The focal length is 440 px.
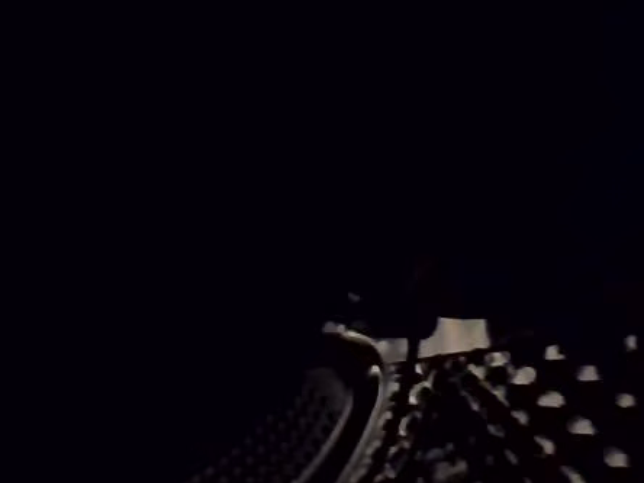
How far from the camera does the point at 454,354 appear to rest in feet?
0.319

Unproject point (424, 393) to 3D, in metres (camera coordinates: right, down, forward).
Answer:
(0.023, 0.034, 0.100)

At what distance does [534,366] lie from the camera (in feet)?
0.261

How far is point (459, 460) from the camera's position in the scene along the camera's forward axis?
0.086 m

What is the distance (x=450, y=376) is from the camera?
92mm

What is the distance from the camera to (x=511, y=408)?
80 mm

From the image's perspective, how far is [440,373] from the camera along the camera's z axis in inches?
3.64

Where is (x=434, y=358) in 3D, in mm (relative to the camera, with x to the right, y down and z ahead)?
(27, 29, 108)

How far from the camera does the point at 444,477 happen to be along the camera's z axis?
0.287 feet

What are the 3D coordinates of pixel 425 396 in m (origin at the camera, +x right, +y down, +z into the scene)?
(0.023, 0.035, 0.100)

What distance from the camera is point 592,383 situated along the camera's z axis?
0.241 feet

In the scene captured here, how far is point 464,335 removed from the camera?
97 mm
